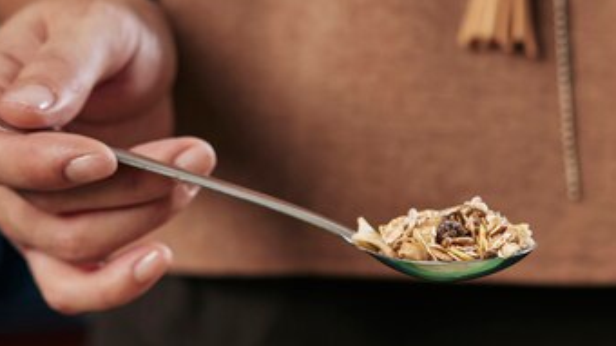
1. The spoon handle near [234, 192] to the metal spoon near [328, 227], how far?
1.5in.
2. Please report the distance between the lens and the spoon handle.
27.5in.
